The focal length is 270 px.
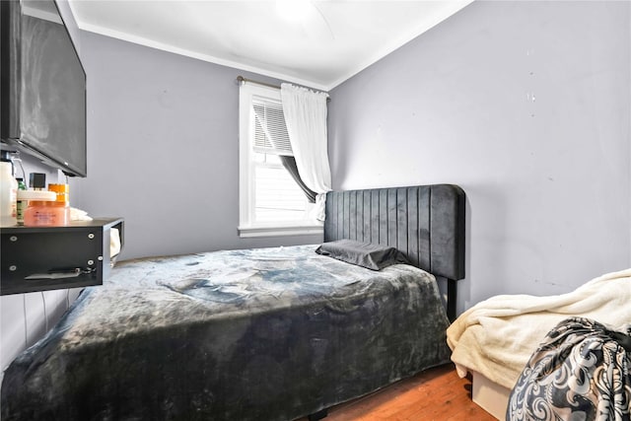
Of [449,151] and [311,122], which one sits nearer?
[449,151]

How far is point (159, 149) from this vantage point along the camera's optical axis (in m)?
2.51

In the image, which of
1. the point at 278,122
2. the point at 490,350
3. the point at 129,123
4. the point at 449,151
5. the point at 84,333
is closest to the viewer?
the point at 84,333

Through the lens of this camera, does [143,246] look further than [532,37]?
Yes

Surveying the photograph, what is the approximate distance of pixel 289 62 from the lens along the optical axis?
2809 mm

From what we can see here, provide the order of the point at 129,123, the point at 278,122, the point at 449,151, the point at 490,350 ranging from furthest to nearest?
the point at 278,122, the point at 129,123, the point at 449,151, the point at 490,350

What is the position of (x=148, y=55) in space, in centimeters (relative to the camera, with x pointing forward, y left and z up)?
(246, 154, 142)

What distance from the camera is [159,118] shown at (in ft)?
8.22

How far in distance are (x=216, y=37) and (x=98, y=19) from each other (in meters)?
0.90

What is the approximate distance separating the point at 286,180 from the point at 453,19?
2119 mm

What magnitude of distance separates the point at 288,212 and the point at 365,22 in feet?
6.54

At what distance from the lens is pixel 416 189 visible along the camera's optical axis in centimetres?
208

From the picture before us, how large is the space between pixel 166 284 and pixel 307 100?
97.3 inches

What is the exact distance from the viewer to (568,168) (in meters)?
1.43

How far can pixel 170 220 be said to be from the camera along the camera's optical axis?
2.57 metres

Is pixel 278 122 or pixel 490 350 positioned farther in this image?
pixel 278 122

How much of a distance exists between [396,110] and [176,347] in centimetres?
241

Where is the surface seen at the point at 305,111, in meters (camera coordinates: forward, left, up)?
(3.13, 0.12, 1.15)

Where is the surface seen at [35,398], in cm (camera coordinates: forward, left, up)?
(88, 92, -62)

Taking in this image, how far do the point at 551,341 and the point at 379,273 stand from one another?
0.93m

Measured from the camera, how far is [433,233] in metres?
1.95

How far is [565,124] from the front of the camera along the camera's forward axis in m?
1.43

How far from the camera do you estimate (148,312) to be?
3.81ft
